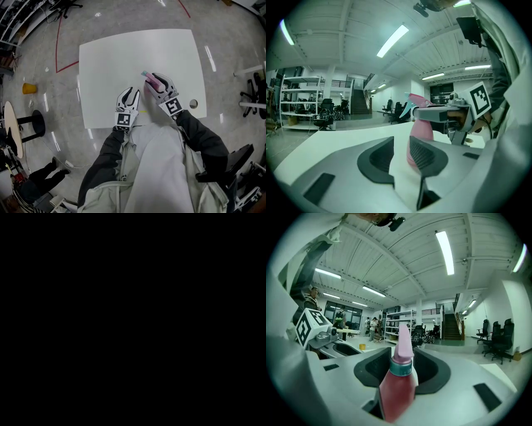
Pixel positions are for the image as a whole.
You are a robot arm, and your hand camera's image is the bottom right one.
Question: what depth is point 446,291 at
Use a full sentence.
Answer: Point 446,291 is at a depth of 254 cm.

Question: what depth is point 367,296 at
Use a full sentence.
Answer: Point 367,296 is at a depth of 384 cm.

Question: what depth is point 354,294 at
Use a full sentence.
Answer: Point 354,294 is at a depth of 350 cm.

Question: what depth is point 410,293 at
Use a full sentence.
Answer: Point 410,293 is at a depth of 334 cm.

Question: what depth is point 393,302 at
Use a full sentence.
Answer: Point 393,302 is at a depth of 442 cm.

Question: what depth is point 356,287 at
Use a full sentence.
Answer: Point 356,287 is at a depth of 280 cm.

